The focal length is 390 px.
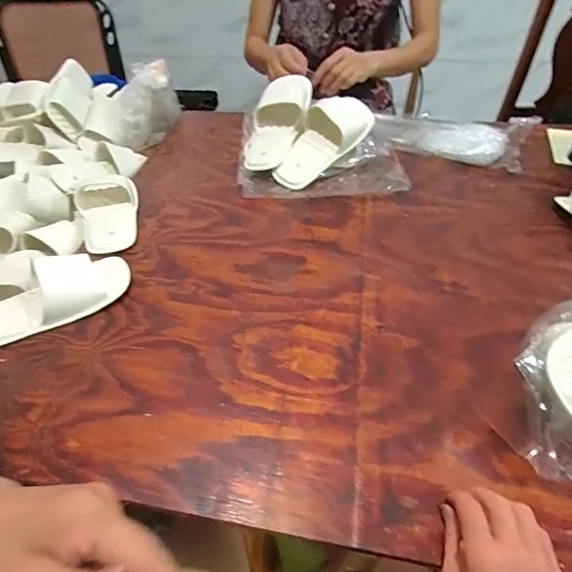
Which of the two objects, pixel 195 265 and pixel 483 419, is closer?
pixel 483 419

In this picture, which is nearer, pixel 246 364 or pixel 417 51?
pixel 246 364

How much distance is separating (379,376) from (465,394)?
0.301 feet

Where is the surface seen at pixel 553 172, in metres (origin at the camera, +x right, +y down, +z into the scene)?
(0.494, -0.203, 0.814)

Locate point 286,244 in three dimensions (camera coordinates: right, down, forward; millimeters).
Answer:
(-3, -60, 622)

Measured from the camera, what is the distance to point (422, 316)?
520 millimetres

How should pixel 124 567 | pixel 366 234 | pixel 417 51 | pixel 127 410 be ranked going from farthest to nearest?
pixel 417 51 > pixel 366 234 > pixel 127 410 > pixel 124 567

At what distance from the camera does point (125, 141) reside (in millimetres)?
920

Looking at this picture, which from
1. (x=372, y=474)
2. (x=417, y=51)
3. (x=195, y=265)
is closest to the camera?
(x=372, y=474)

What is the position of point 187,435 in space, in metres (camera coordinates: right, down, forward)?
(-0.104, 0.157, 0.384)

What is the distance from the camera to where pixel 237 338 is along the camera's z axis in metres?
0.479

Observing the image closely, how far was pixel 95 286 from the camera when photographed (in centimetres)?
50.0

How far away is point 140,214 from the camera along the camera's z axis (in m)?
0.670

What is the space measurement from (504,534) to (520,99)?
1621 mm

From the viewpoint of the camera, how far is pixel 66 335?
0.475 meters

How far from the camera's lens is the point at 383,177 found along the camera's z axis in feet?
2.491

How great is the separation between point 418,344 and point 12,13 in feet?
6.179

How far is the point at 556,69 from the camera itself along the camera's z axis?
1479 mm

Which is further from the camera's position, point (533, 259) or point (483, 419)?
point (533, 259)

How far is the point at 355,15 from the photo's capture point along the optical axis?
103.2 centimetres

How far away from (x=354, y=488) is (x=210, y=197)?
0.530m

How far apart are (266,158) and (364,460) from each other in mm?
570

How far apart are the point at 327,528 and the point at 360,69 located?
0.851 m
